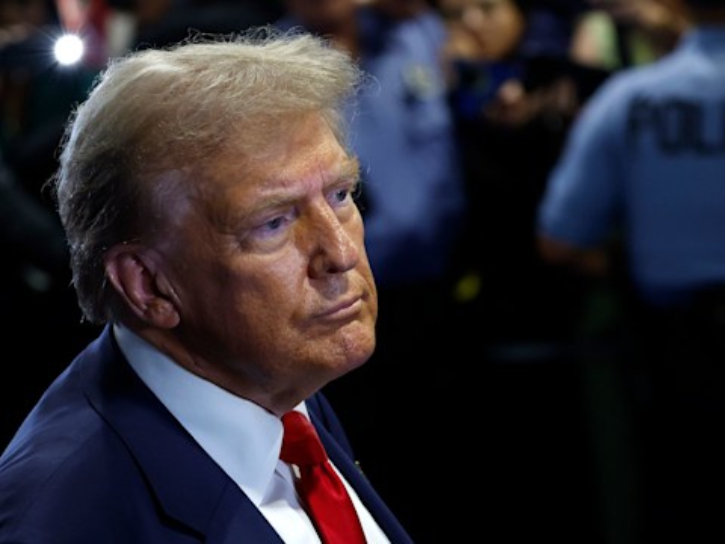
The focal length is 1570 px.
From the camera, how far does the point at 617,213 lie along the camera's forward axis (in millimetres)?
3943

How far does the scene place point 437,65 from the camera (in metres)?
4.35

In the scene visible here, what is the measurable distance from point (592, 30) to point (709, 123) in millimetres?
1110

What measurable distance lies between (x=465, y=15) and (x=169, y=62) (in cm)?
301

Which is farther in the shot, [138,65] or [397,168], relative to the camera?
[397,168]

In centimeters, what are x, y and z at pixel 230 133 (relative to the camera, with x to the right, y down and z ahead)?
(-15, -15, 176)

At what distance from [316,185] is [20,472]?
1.52ft

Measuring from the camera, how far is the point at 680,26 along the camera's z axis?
4.40 m

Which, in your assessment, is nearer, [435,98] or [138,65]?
[138,65]

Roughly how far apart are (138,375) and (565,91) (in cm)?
280

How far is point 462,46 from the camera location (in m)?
4.67

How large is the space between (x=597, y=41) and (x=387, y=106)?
86 centimetres

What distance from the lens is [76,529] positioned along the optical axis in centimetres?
164

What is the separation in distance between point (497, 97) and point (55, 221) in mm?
1293

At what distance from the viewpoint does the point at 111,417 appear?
70.1 inches

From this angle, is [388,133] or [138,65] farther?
[388,133]

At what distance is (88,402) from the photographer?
1.81 metres

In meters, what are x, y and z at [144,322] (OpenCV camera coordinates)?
(-0.26, 0.06, 1.84)

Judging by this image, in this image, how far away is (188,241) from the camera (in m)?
1.80

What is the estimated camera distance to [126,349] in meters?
1.87

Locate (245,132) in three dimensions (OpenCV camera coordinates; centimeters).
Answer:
(-13, -16, 177)
